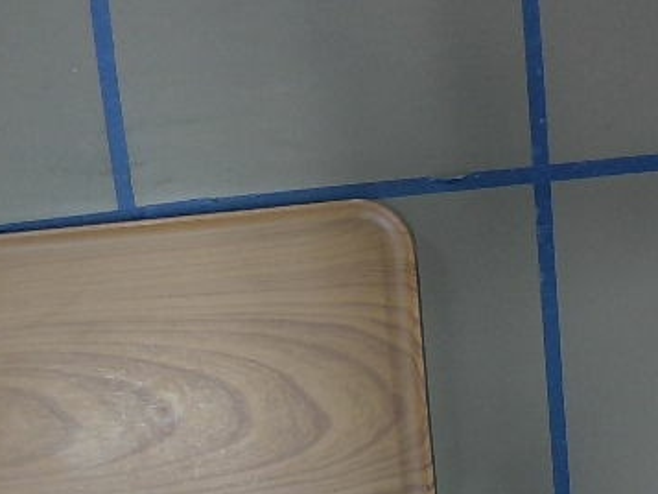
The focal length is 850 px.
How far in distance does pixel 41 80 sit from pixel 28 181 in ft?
0.190

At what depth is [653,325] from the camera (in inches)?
20.53

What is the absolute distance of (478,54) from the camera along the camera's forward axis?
0.511m

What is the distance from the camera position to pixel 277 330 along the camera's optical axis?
0.506 m

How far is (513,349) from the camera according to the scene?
1.695ft

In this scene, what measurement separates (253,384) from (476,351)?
0.136 meters

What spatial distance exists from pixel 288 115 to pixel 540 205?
158mm

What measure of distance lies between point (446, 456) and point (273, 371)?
11.9 centimetres

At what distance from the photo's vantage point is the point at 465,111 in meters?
0.511

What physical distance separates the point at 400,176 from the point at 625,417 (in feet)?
0.665

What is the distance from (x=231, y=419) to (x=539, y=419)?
188 millimetres

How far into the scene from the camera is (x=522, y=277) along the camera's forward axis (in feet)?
1.692

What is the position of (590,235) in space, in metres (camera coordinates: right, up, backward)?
(0.156, 0.007, -0.518)

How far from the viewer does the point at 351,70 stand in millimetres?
506

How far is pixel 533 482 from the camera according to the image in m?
0.520

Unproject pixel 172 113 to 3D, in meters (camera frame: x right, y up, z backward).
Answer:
(-0.091, 0.077, -0.501)

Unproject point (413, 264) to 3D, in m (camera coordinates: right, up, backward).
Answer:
(0.049, -0.010, -0.502)

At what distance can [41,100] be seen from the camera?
0.496 m
